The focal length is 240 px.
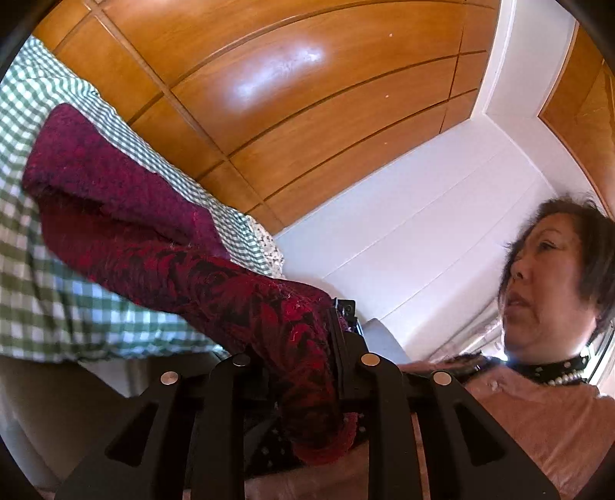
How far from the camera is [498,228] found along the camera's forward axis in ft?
3.718

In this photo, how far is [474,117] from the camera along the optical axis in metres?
1.312

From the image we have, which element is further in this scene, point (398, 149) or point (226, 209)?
point (398, 149)

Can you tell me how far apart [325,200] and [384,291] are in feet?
2.121

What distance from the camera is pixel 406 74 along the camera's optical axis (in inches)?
30.72

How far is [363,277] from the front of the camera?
1294mm

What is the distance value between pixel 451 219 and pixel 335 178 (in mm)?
741

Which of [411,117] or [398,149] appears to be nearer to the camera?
[411,117]

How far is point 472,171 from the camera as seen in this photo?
4.108ft

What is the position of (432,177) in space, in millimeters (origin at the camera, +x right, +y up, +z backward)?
(798, 500, -1308)

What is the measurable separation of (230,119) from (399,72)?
0.762 m

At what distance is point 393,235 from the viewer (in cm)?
129.7

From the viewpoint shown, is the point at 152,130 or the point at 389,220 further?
the point at 389,220

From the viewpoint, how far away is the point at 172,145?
2.129ft

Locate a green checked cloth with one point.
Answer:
(58, 300)

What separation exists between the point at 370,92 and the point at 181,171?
0.826 metres

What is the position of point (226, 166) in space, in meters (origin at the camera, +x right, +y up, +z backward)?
(-0.321, 0.357, -0.861)

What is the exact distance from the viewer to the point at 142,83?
398 millimetres

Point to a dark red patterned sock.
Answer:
[162, 231]
